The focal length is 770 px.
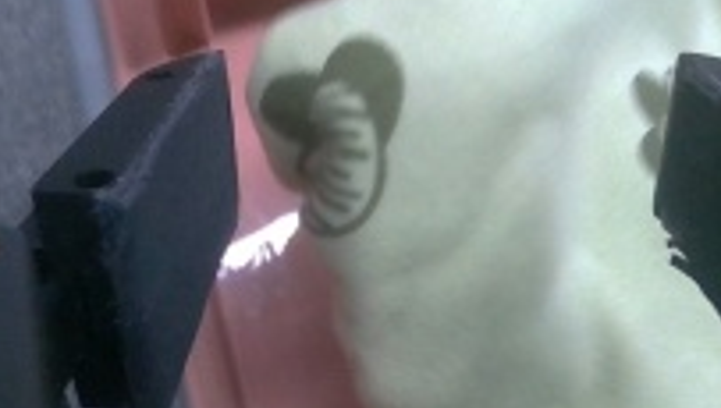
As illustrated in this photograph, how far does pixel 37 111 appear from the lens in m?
0.850

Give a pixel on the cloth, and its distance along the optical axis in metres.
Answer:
(481, 345), 0.107 metres

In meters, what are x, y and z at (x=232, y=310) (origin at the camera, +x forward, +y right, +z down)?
(0.182, -0.030, 0.025)

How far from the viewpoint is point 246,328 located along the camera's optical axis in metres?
0.182

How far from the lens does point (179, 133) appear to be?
0.091 metres

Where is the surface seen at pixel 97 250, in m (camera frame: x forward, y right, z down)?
(0.076, -0.025, 0.004)

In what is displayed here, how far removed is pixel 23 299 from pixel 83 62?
4.0 centimetres

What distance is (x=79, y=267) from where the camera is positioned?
3.06 inches

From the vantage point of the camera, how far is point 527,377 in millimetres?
108

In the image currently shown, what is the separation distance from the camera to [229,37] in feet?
0.659

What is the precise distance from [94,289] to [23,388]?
0.058ft

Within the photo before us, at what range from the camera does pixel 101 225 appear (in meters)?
0.075

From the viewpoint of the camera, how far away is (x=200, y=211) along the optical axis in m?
0.097
